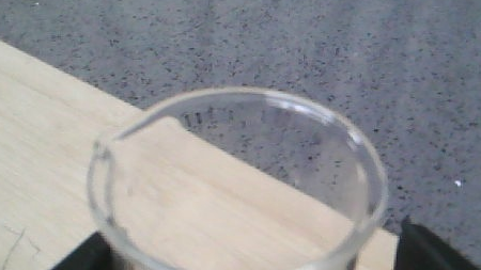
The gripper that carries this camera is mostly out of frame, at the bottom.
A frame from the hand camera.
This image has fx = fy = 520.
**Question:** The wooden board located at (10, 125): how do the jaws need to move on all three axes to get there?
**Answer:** Move 9.4 centimeters to the left, 0.1 centimeters up and 8.6 centimeters forward.

